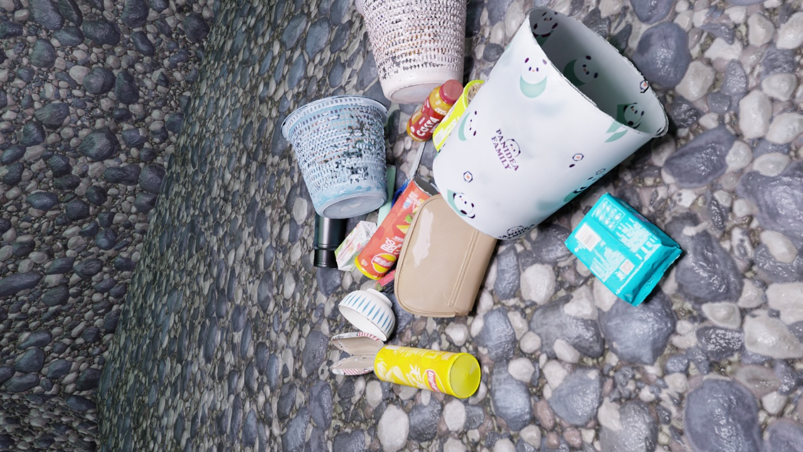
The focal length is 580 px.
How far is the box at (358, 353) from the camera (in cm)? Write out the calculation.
Opposite edges: (332, 343), (384, 343)
Physical span across the view ≈ 10.6 cm
Span in pixels = 384 - 332 = 52 px
Distance = focal length * physical span / span in pixels = 580 * 10.6 / 52 = 118.2 cm
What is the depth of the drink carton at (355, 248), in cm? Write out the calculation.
Opposite edges: (366, 220), (339, 270)
Physical span across the view ≈ 12.3 cm
Span in pixels = sqrt((366 - 339)^2 + (270 - 220)^2) = 57 px
Distance = focal length * physical span / span in pixels = 580 * 12.3 / 57 = 125.2 cm
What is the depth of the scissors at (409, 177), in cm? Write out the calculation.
Opposite edges: (426, 142), (393, 205)
Physical span across the view ≈ 14.8 cm
Span in pixels = sqrt((426 - 393)^2 + (205 - 142)^2) = 71 px
Distance = focal length * physical span / span in pixels = 580 * 14.8 / 71 = 120.9 cm
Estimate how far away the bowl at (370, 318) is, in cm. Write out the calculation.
Opposite edges: (346, 295), (393, 330)
Physical span across the view ≈ 11.6 cm
Span in pixels = sqrt((393 - 346)^2 + (330 - 295)^2) = 59 px
Distance = focal length * physical span / span in pixels = 580 * 11.6 / 59 = 114.0 cm
